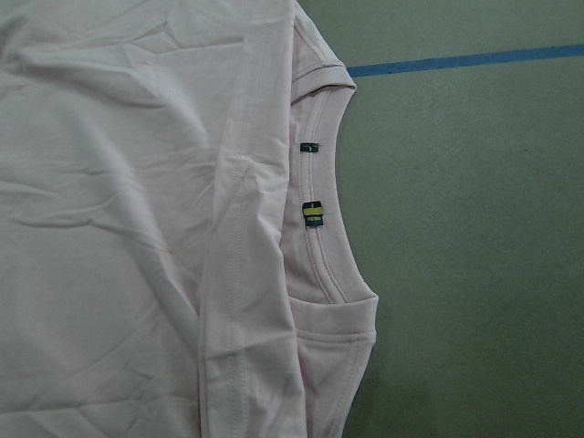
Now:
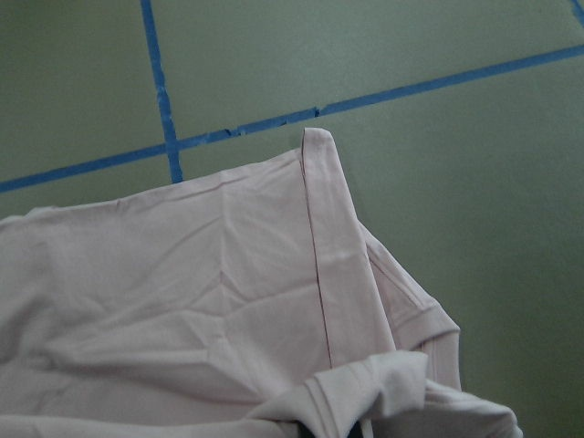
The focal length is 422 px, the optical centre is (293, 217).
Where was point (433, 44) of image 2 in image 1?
[482, 14]
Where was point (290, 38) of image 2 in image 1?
out of view
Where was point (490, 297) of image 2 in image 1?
[474, 321]
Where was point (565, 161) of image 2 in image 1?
out of view
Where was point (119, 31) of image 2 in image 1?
out of view
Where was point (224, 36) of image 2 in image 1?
out of view
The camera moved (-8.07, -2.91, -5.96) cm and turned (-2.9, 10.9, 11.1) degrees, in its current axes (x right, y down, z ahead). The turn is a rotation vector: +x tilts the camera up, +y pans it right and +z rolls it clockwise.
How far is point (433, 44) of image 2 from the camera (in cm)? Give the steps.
Same point in image 1: (482, 14)
Lens distortion: small
With the camera's turn undone = (482, 14) rotated by (2.9, -10.9, -11.1) degrees = (354, -25)
Parallax in x = 354 − 433 = -79 px
Pixels from centre = 354 − 293 = 61 px
Depth = (focal length × move right − pixels from centre × move ahead) / parallax = (422 × (-8.07) − 61 × (-5.96)) / (-79) = (-3405.54 − (-363.56)) / (-79) = -3041.98 / (-79) = 38.5 cm
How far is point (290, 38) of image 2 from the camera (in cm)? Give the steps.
Same point in image 1: out of view, so can't triangulate
Depth by eye ≈ 39.5 cm
